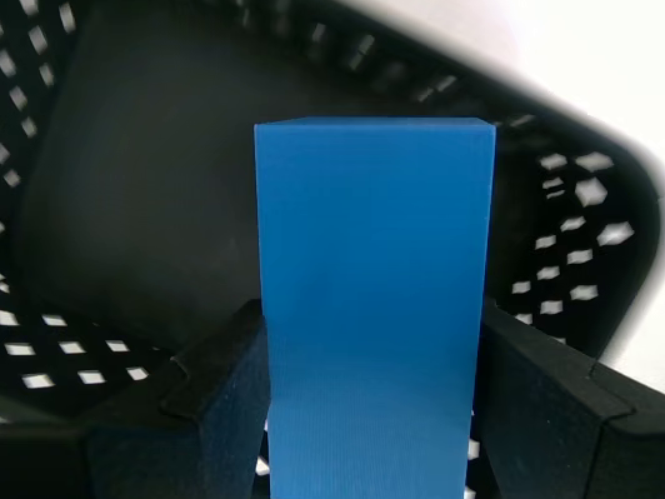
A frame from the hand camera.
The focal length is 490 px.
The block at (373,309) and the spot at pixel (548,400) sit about 3.2 centimetres from each other.
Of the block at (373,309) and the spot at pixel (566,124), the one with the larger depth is the spot at pixel (566,124).
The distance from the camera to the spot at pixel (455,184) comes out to 8.2 centimetres.
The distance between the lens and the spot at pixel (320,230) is 8.8 centimetres.
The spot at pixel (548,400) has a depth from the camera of 7.0 centimetres.
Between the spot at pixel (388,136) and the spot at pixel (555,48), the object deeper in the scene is the spot at pixel (555,48).
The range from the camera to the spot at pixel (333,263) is 8.9 centimetres.
